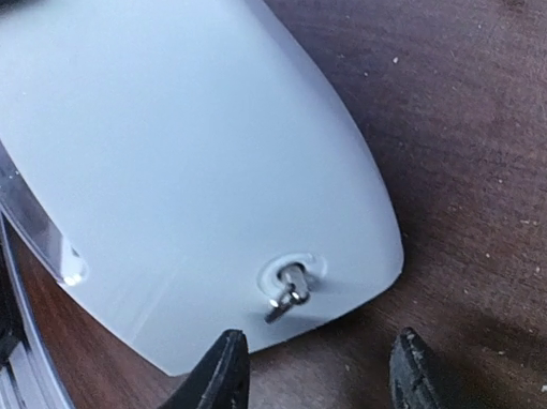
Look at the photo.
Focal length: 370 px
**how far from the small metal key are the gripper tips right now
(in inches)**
0.7 inches from the fingertips.

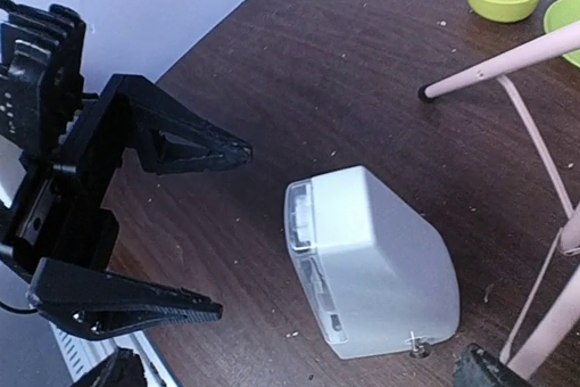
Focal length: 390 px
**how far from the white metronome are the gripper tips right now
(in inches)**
3.0 inches from the fingertips.

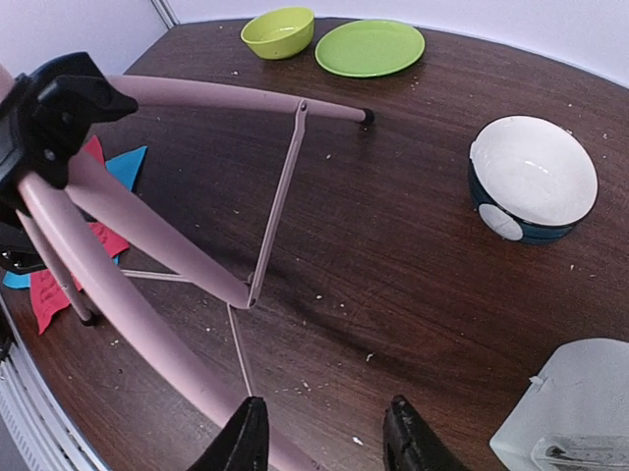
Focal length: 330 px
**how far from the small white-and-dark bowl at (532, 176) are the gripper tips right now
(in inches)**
11.0 inches from the fingertips.

